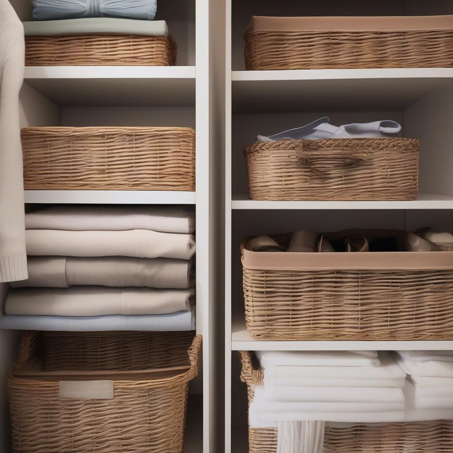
the woven rattan basket seen at (109,158) maximum length (metres): 0.34
the folded beige linen seen at (96,301) range from camera (metres): 1.28
the wicker basket seen at (333,169) measured length (metres): 0.34
true length of the folded beige linen seen at (96,301) (metres): 0.36
distance between the woven rattan basket seen at (109,158) and the wicker basket seen at (333,169) (metres): 0.45
